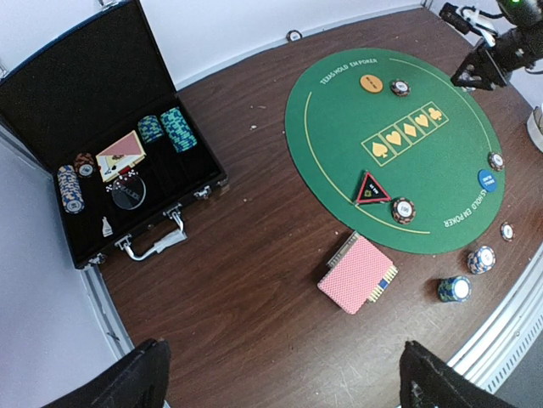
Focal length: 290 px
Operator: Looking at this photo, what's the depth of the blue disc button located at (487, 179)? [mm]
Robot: 467 mm.
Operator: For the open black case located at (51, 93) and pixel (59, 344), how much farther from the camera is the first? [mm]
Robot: 45 mm.
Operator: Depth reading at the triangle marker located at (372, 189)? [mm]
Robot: 448 mm.
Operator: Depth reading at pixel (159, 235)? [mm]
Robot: 431 mm.
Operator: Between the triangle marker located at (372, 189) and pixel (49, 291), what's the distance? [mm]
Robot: 546 mm.
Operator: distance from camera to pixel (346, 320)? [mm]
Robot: 393 mm.
